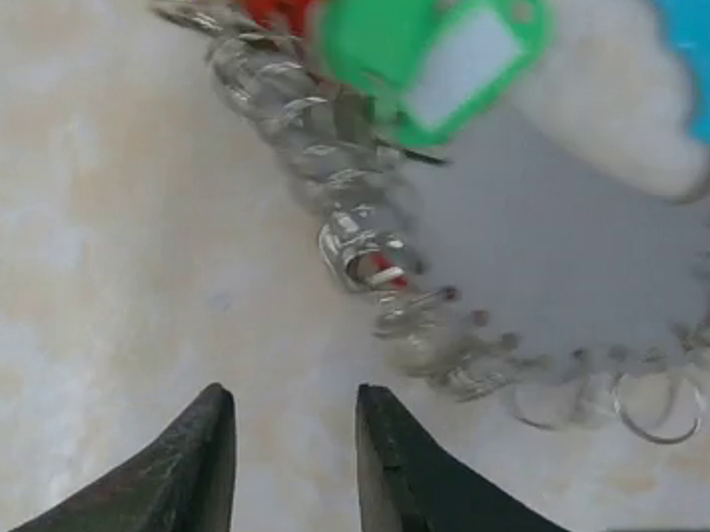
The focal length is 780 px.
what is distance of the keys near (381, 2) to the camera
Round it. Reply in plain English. Looks like 20 centimeters.
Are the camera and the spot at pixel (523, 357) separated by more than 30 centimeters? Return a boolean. False
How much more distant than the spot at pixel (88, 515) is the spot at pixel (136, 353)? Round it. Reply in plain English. My estimate is 12 centimeters.
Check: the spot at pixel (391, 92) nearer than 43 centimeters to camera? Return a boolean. True
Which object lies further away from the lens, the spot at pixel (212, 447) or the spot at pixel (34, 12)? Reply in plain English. The spot at pixel (34, 12) is further.
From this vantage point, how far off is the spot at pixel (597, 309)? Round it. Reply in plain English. It's 21 centimeters away.
